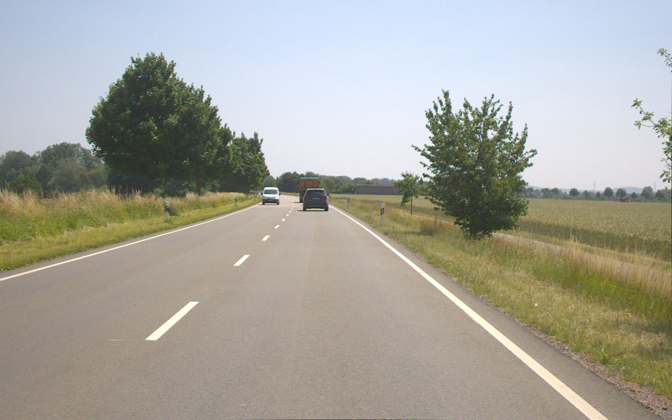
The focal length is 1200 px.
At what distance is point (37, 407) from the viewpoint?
8.42 meters

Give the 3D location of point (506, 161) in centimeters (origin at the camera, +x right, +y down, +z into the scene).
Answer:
(665, -171, 4615)

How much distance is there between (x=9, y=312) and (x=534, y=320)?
21.2 feet

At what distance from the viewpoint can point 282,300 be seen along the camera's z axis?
1674 centimetres

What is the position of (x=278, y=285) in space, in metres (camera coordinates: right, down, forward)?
(-0.88, 1.27, 19.26)

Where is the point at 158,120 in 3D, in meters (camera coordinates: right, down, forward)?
(-9.29, -4.50, 63.60)

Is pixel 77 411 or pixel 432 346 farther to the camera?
pixel 432 346

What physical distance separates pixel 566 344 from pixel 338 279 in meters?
8.59

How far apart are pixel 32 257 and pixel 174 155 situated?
39424 mm

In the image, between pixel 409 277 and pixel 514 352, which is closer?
pixel 514 352

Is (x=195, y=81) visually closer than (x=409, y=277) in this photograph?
No

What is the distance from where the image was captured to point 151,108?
210 ft

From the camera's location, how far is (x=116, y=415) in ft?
26.8

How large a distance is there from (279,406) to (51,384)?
6.73 feet

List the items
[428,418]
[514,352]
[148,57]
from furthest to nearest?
[148,57], [514,352], [428,418]

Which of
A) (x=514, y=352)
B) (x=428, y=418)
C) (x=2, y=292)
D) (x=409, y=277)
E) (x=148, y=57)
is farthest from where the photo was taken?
(x=148, y=57)

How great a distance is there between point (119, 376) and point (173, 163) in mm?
54044

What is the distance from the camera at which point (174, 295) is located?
17450 mm

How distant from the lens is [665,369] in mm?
10642

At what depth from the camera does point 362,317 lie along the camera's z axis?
47.7 feet

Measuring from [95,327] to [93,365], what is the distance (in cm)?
285

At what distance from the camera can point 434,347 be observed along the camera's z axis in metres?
11.8

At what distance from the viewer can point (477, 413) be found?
8.34m
